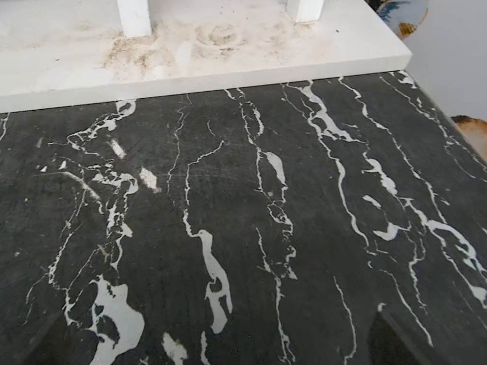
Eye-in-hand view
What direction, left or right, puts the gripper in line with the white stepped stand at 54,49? Left
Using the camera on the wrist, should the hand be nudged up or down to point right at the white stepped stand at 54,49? Up
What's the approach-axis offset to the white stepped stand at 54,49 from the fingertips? 21.1 centimeters
